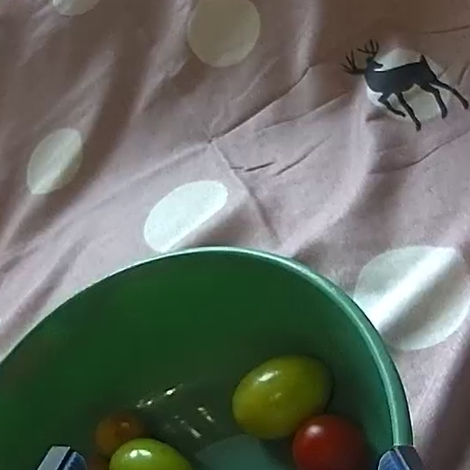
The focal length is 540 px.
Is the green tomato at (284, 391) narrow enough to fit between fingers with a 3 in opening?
yes
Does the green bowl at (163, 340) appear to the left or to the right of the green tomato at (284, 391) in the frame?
left
